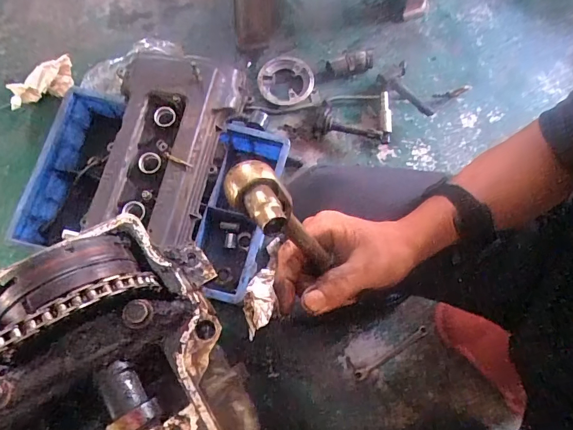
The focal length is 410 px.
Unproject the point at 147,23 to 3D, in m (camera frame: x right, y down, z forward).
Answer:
(-0.322, -0.443, 0.952)

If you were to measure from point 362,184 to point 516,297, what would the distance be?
0.47 m

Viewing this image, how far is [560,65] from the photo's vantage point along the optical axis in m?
0.93

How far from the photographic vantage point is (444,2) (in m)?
0.97

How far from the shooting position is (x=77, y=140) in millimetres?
779

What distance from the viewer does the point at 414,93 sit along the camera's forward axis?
0.90 meters

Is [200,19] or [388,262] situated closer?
[388,262]

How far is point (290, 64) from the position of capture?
0.90 metres

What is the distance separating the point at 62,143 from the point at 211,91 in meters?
0.31

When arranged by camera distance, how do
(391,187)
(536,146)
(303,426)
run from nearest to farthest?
(536,146) < (303,426) < (391,187)

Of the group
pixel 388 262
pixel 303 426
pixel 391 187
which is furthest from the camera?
pixel 391 187

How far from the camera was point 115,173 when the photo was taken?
2.244 ft

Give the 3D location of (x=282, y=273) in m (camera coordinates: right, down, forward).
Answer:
(-0.003, 0.041, 0.290)

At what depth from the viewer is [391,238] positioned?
312mm

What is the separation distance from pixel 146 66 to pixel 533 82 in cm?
82.2

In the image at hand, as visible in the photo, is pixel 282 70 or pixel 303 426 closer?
pixel 303 426

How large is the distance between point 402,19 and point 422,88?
202 mm

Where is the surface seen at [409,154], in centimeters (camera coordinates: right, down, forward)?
(26.1, -12.9, 86.9)

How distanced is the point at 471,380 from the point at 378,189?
40.1cm

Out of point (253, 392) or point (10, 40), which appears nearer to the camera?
point (253, 392)

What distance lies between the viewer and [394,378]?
741mm

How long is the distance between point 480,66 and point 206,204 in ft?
2.20

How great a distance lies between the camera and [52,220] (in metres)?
0.77
